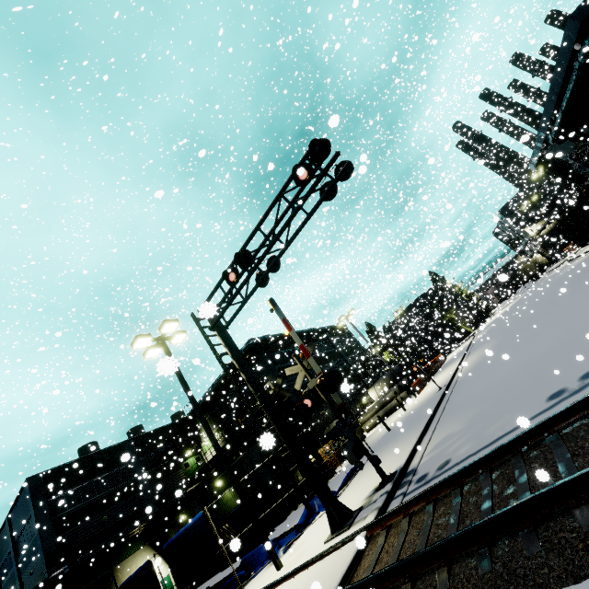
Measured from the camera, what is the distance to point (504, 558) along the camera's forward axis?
3.58m

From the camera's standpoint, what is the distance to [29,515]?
2577cm

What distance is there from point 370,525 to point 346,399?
30141 mm

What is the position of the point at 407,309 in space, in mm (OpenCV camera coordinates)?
(24667, 3323, 64438)

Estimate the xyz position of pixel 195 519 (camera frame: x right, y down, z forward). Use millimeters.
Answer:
(-4294, 9766, 12781)

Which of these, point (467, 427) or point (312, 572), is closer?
point (312, 572)

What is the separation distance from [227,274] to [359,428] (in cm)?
710

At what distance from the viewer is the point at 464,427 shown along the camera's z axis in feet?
31.8

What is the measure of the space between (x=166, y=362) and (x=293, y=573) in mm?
9087

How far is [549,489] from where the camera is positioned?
3619 mm

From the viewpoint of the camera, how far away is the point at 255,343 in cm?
3131

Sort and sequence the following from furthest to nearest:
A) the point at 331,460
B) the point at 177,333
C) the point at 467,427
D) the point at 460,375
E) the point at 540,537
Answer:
the point at 331,460, the point at 177,333, the point at 467,427, the point at 460,375, the point at 540,537

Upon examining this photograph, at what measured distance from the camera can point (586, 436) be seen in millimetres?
4520

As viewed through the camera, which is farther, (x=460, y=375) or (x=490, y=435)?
(x=490, y=435)

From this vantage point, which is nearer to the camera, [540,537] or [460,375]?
[540,537]

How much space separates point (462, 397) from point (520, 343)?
4.50 metres

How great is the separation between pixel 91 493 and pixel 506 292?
302 feet

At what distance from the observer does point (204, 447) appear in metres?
37.1

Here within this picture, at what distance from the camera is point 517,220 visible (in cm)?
6106

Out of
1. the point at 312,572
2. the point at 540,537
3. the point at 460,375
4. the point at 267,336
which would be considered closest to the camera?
the point at 540,537

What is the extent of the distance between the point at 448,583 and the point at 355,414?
32.9 meters

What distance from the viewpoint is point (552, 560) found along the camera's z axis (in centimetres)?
315

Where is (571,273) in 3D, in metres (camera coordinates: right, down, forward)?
(25.02, -1.87, 26.64)
